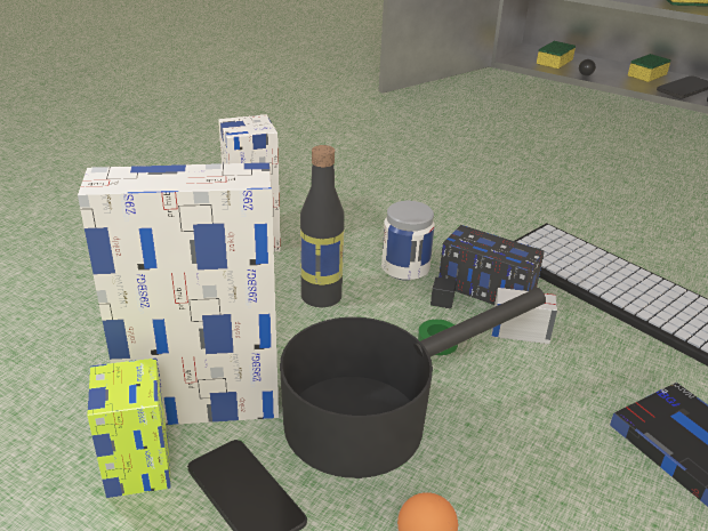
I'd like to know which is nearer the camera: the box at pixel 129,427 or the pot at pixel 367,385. box
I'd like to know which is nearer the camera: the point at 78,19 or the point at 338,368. point at 338,368
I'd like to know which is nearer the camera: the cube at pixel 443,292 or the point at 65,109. cube at pixel 443,292
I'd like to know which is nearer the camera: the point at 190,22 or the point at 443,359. point at 443,359
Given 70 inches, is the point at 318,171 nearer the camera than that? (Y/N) Y.
